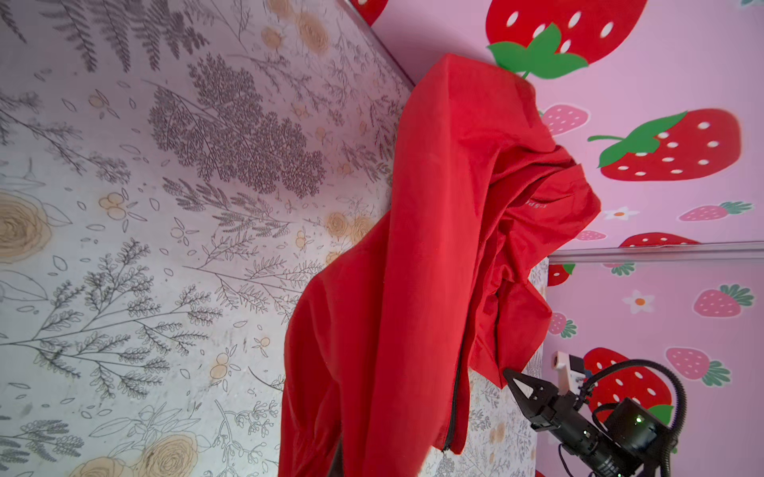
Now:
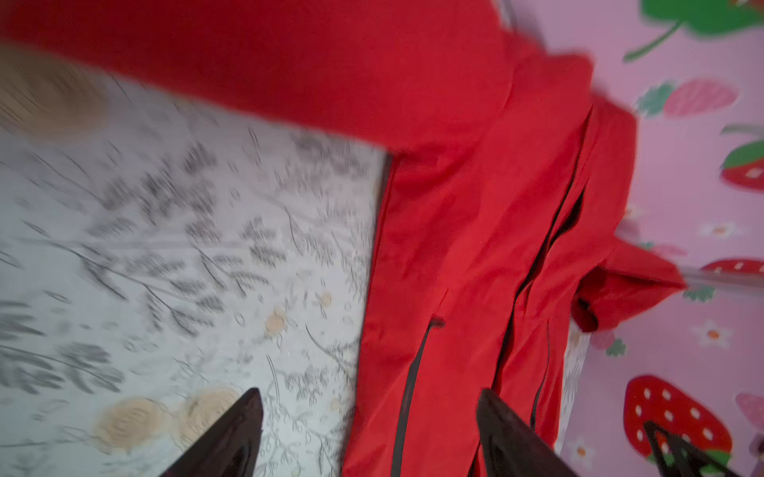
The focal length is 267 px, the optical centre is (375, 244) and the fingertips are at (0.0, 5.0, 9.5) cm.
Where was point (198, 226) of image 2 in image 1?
[138, 304]
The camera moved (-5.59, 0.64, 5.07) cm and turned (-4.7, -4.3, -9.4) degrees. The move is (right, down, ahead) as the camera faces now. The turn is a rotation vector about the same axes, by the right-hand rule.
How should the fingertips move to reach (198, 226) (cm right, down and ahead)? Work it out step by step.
Match in image 1: (138, 304)
Lens distortion: small
Corrected for the turn = (138, 304) rotated by (4.7, 4.3, 9.4) degrees = (169, 244)
Shift in x = 169 - 198 = -29 px
Pixels from centre = 169 - 375 = -206 px
Depth = (focal length · move right - pixels from centre · move ahead) / shift = (267 · (-5.59) - (-206) · 5.07) / (-29) = (-1492.53 - (-1044.42)) / (-29) = -448.11 / (-29) = 15.5 cm
Right of the camera = (x - centre x) · depth / focal length = (198 - 375) · 15.5 / 267 = -10.3 cm
Down from the camera = (y - centre y) · depth / focal length = (226 - 244) · 15.5 / 267 = -1.0 cm
Offset = (right, down, depth) - fingertips = (-10.3, -1.0, 15.5) - (0.0, 5.0, 9.5) = (-10.3, -6.0, 6.0) cm
Would closing now pinch that exact spot? no
